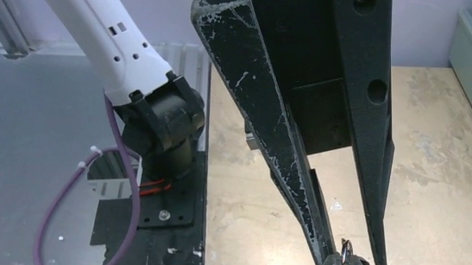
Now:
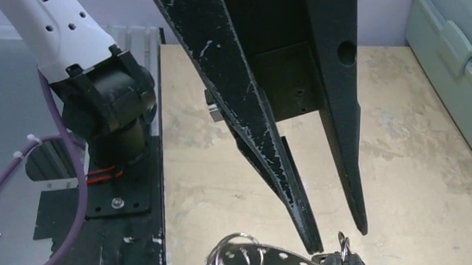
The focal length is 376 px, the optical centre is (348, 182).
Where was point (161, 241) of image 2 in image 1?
[201, 254]
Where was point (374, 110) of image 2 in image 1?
[411, 133]
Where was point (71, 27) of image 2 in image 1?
[135, 56]
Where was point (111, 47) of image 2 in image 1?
[168, 74]
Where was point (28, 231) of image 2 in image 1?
[86, 237]
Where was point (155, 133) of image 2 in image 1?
[202, 148]
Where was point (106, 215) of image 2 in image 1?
[154, 226]
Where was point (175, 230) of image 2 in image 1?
[214, 243]
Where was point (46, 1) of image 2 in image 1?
[115, 34]
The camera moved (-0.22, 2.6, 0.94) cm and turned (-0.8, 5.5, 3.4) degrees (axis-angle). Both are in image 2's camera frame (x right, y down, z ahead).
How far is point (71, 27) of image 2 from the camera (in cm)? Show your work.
Same point in image 1: (135, 56)
Lens distortion: too large to triangulate
Depth ≈ 35.8 cm
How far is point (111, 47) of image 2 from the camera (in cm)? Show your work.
Same point in image 1: (168, 74)
Lens distortion: small
With the camera's turn undone = (168, 74) rotated by (0.8, -5.5, -3.4) degrees = (114, 75)
Disparity in y = 75 − 47 = 28 px
Pixels from centre = 75 − 182 = -107 px
Depth = (focal length × move down − pixels from centre × move ahead) ÷ disparity = (376 × 2.6 − (-107) × 0.94) ÷ 28 = (977.6 − (-100.58)) ÷ 28 = 1078.18 ÷ 28 = 38.5 cm
